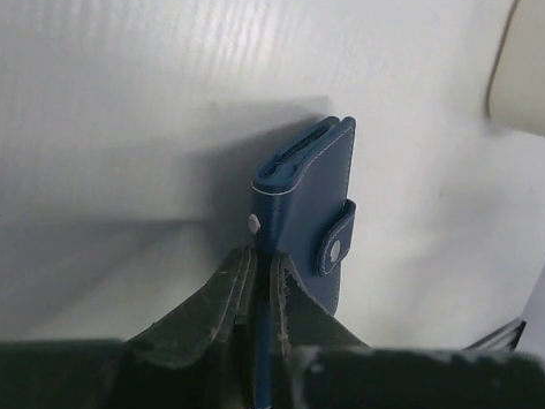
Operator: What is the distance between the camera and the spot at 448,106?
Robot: 10.8 in.
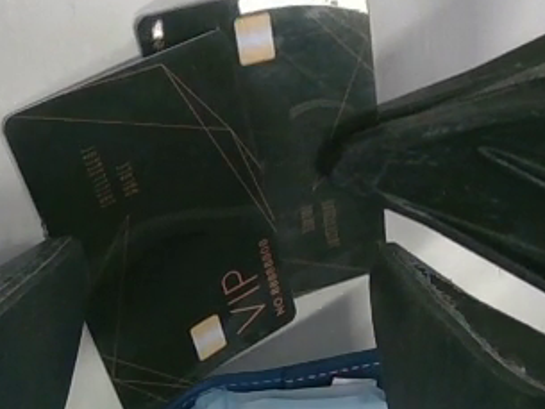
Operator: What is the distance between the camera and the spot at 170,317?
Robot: 6.9 in.
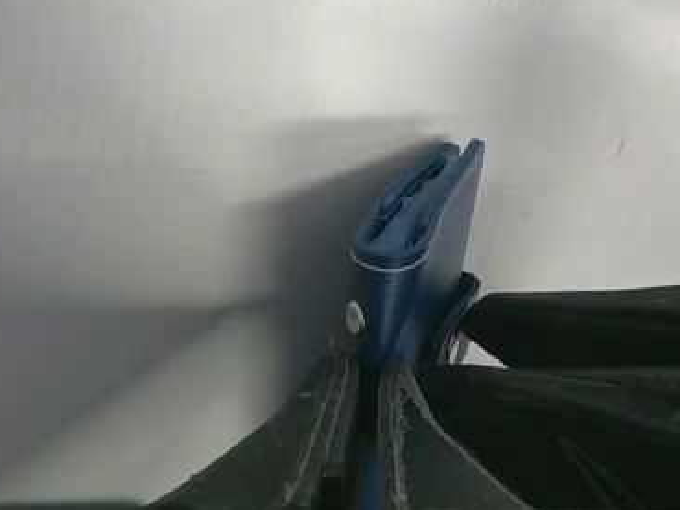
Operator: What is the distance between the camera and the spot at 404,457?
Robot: 3.5 in.
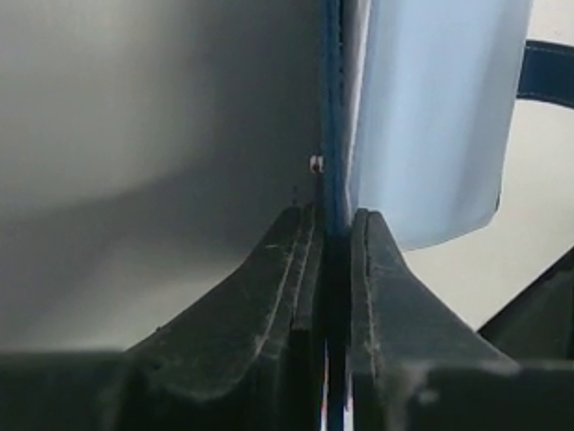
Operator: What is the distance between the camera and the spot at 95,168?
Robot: 5.9 in.
